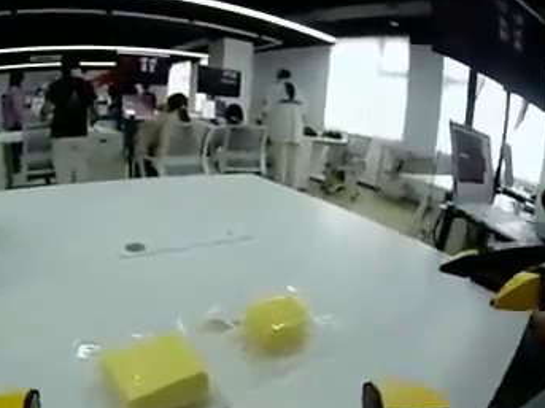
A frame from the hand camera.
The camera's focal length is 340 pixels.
1. Guess how far the spot at pixel (123, 56) is from the lens. (in feet)
9.9 feet
2. Guess how far the spot at pixel (137, 103) is from the lens. (in feet)
11.0 feet
3. Guess how far the spot at pixel (45, 178) is from the lens. (in feet)
8.5 feet
4. Guess how far the spot at pixel (53, 364) is from the lens. (in feet)
0.9 feet
5. Guess how far the spot at pixel (448, 383) is from the lens. (in feet)
1.1 feet
6. Guess how far the spot at pixel (315, 53) is from the lens. (in feet)
19.6 feet
7. I want to know how far the spot at pixel (398, 148) is from the camera. (in feet)
16.7 feet
8. How far is the spot at pixel (45, 178) from the spot at pixel (315, 53)? (in feet)
17.1 feet
